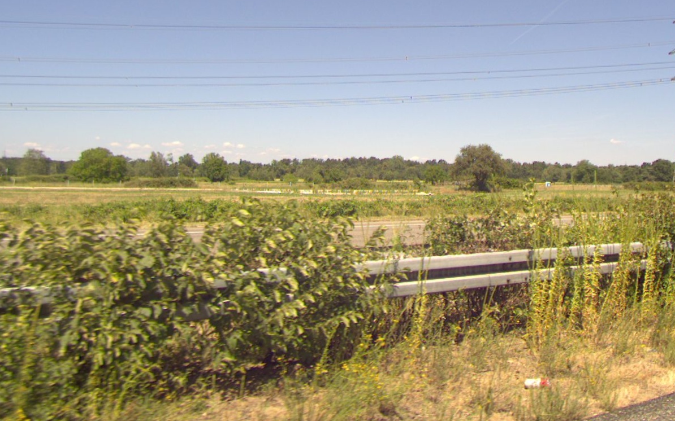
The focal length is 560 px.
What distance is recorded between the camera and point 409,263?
447 cm

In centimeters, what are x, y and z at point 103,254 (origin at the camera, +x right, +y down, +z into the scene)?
(-139, 24, 348)

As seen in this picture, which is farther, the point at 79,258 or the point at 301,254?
the point at 301,254

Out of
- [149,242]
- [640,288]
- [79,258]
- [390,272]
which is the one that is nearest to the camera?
[79,258]

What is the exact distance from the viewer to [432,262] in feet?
15.1

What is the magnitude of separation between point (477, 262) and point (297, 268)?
178cm

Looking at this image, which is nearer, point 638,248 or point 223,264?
point 223,264

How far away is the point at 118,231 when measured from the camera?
368 cm

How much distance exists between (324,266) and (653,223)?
4.01 meters

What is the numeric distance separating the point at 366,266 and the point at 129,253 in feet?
5.07

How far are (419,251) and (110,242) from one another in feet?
7.91

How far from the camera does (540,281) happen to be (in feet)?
17.2

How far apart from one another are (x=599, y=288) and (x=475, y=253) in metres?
1.74

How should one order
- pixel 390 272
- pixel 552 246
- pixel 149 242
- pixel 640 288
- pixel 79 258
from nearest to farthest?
pixel 79 258, pixel 149 242, pixel 390 272, pixel 552 246, pixel 640 288

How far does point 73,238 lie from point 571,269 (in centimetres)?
425

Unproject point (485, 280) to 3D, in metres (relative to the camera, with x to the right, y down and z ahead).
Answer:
(1.32, 0.60, 4.90)

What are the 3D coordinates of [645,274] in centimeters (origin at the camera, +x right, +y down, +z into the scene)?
(308, 62, 538)

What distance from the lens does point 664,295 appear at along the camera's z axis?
568 centimetres

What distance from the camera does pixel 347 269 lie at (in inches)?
158

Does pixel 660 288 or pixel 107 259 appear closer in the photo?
pixel 107 259

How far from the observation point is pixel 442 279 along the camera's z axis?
183 inches

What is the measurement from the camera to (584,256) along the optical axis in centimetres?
503

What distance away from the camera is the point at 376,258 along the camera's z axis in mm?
4285
